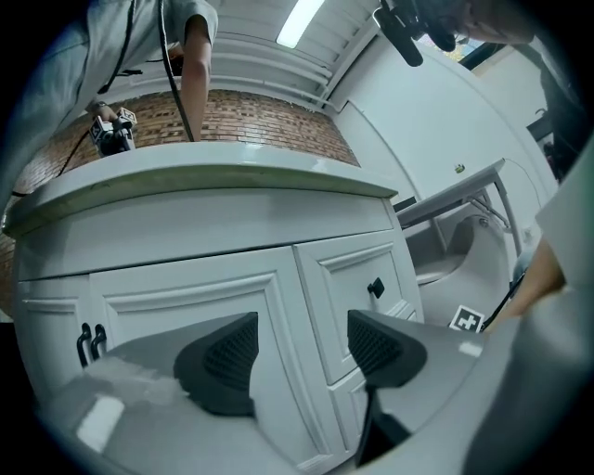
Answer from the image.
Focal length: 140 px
Prompt: How far would I have to move to get from the spot at (370,119) to the sink cabinet at (232,305) in a straight line? Measure in centimetres. Round it. Not visible? Then just say 'skip'.
Response: 182

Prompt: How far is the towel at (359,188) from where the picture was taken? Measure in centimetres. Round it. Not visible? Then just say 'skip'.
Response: skip

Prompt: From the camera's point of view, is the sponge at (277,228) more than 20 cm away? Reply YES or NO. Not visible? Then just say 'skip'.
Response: skip

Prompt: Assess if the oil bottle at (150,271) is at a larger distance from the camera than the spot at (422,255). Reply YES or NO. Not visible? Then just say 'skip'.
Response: skip

